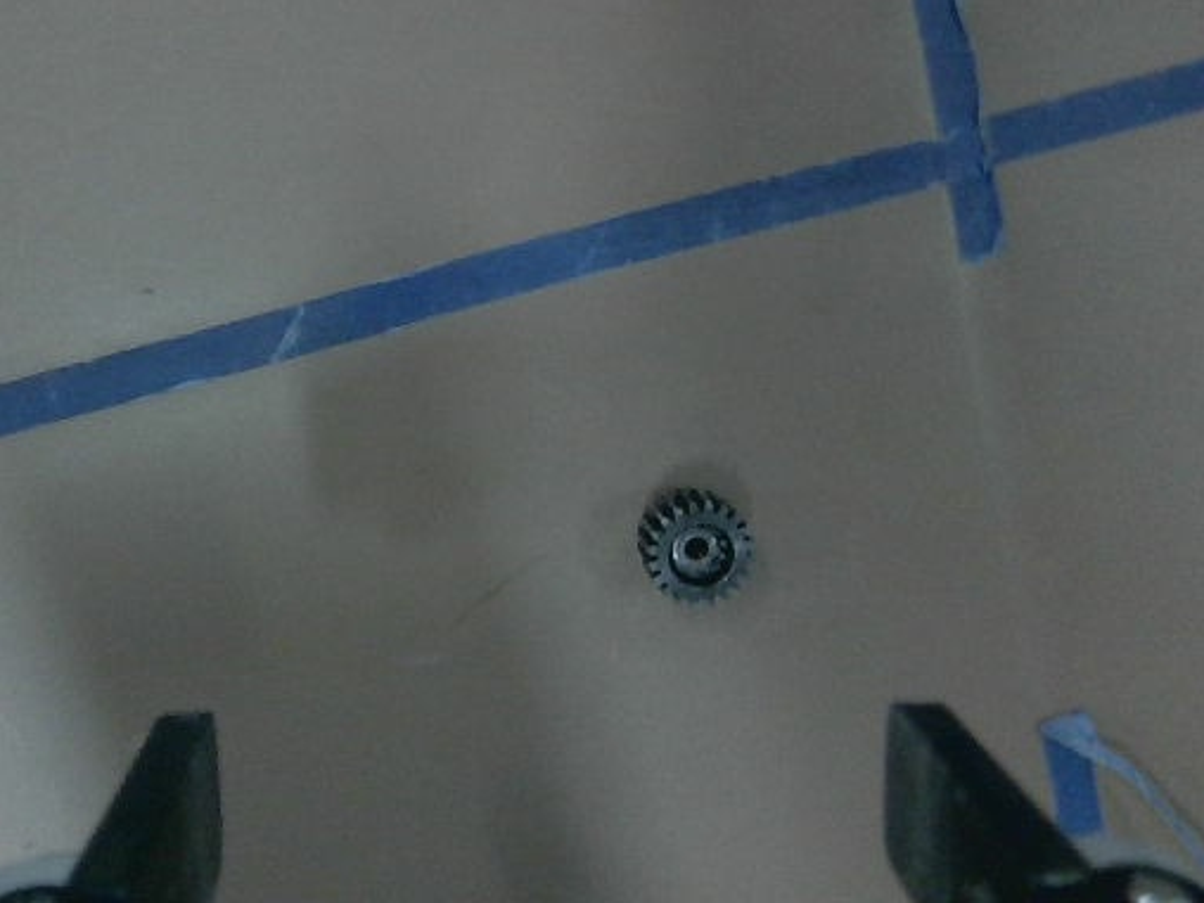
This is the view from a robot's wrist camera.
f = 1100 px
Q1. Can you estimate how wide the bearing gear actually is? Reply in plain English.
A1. Maybe 2.3 centimetres.

